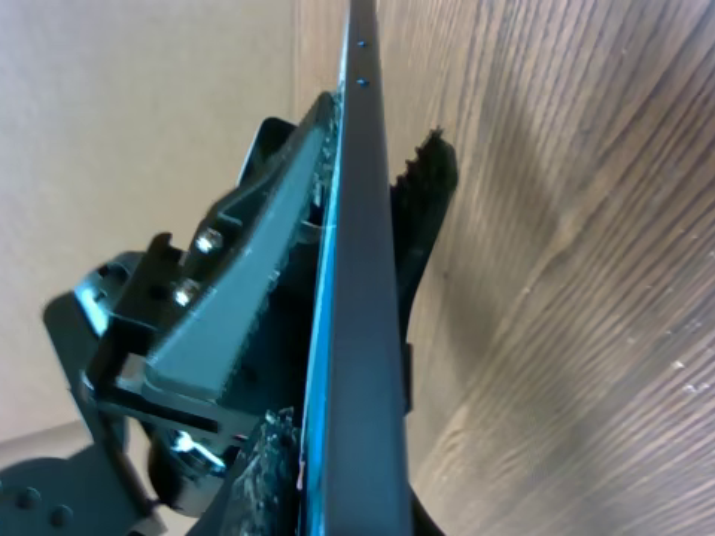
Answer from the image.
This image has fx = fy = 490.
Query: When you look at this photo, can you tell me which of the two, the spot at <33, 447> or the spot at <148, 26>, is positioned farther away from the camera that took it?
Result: The spot at <33, 447>.
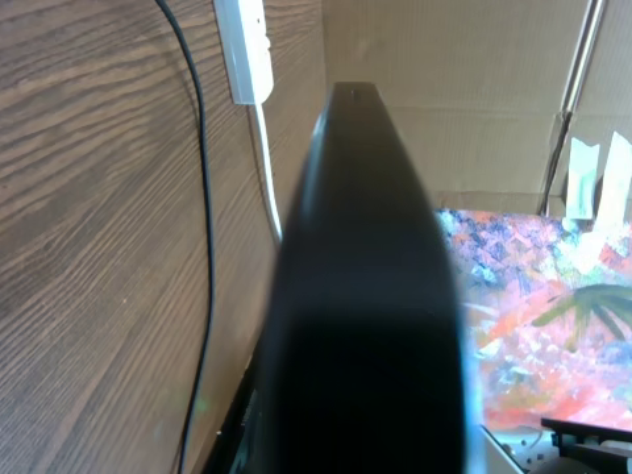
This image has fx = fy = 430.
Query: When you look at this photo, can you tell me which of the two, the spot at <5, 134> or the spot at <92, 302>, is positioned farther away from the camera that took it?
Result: The spot at <92, 302>.
